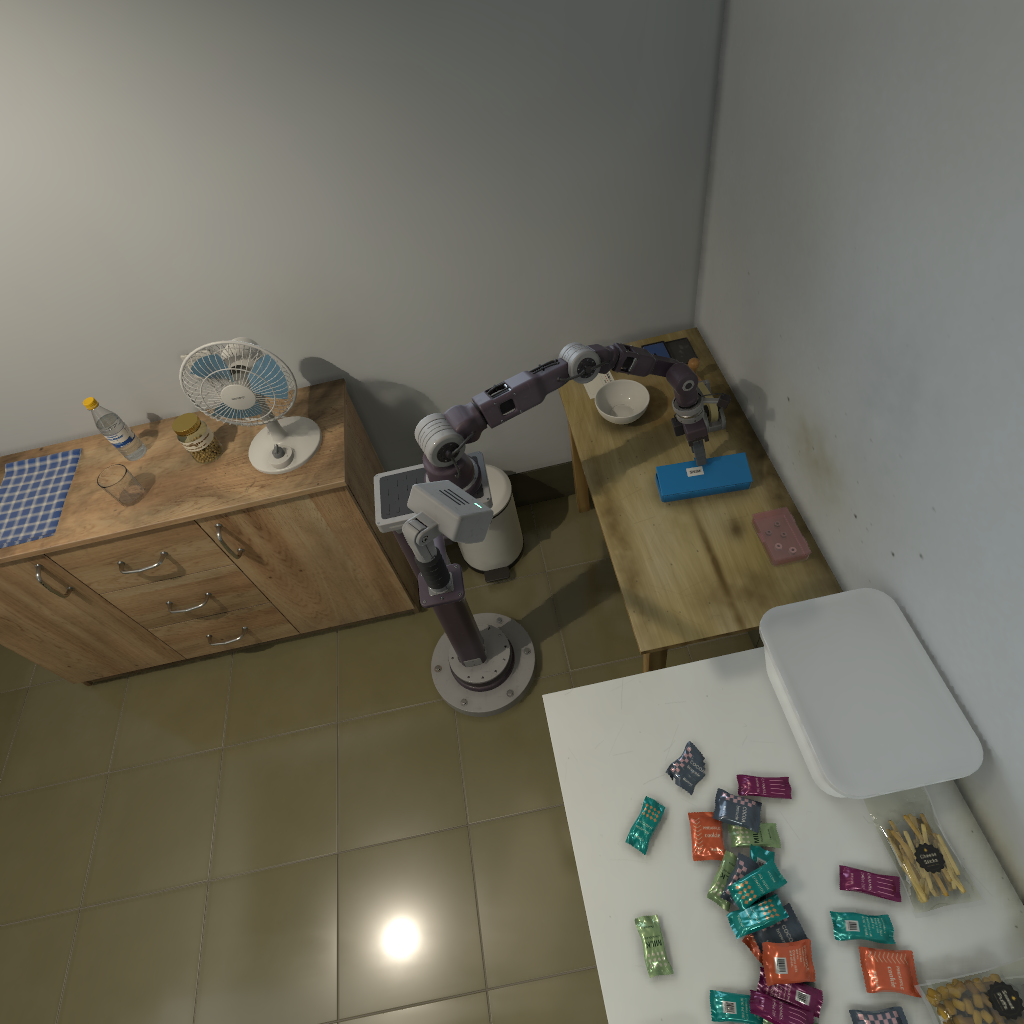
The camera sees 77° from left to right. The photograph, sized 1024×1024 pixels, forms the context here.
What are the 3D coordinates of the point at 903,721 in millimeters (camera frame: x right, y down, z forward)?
(657, 351, 1079)

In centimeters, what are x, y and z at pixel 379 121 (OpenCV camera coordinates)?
(-29.6, -87.2, 143.6)

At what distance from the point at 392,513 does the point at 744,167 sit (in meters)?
1.11

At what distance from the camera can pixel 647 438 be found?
176.6 cm

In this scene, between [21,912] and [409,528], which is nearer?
[409,528]

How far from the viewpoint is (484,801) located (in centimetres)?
196.7

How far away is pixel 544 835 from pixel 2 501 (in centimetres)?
184.7

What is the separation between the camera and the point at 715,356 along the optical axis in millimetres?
1902

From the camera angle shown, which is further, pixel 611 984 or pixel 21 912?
pixel 21 912

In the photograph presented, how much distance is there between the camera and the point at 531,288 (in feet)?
6.02

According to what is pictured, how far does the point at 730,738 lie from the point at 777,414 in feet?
2.55

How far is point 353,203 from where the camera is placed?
1567 mm

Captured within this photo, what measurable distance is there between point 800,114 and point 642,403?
772 millimetres

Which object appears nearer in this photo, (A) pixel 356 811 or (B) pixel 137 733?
(A) pixel 356 811

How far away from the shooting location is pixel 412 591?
91.94 inches

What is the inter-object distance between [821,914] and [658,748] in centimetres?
36.3

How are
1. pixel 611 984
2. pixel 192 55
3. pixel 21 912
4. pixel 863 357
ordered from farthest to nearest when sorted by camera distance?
pixel 21 912, pixel 192 55, pixel 863 357, pixel 611 984

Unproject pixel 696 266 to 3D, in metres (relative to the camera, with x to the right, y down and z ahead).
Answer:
(0.535, -0.712, 1.868)

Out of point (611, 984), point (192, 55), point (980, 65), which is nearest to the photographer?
point (980, 65)

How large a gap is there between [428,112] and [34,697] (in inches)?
96.97

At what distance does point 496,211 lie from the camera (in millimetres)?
1642

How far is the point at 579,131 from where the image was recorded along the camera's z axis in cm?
152.3

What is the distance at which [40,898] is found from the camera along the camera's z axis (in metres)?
1.99
